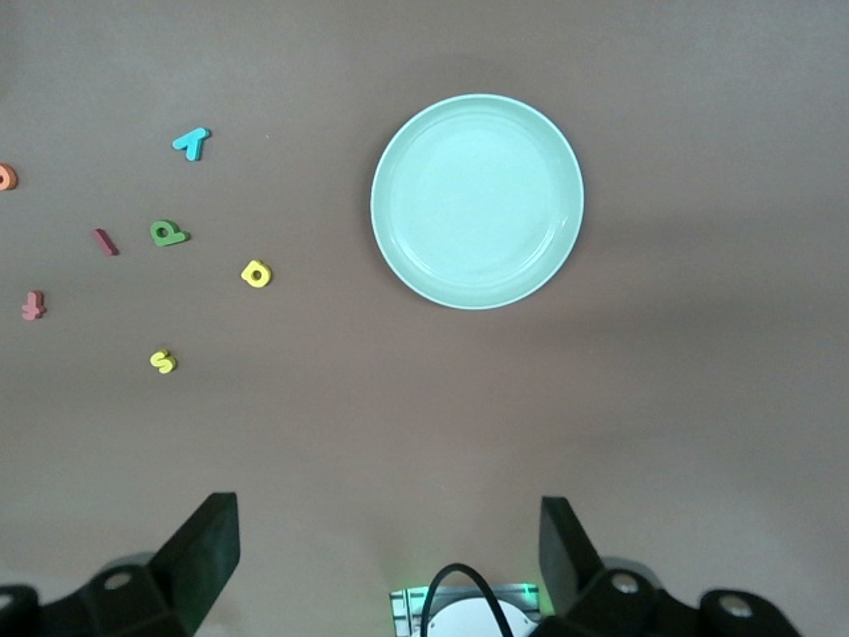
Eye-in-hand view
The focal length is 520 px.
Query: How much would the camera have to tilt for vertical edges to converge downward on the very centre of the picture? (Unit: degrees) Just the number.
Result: 20
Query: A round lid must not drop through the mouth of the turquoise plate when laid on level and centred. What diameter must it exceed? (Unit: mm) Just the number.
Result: 188
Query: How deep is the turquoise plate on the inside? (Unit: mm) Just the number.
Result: 20
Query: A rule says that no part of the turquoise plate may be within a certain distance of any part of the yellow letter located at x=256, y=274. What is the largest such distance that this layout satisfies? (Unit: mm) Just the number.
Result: 116
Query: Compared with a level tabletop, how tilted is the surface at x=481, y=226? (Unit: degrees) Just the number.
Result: 1
